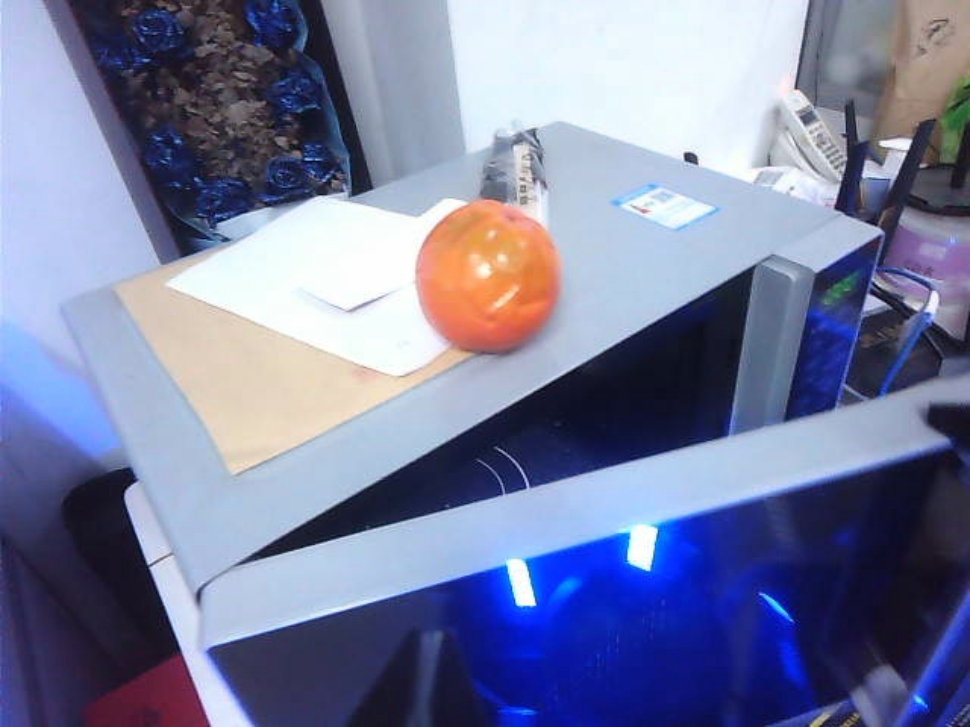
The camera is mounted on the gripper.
which of the small shiny orange and the white telephone does the camera see from farther away
=> The white telephone
How wide is the small shiny orange from the gripper's point of view?
=> 7.4 centimetres
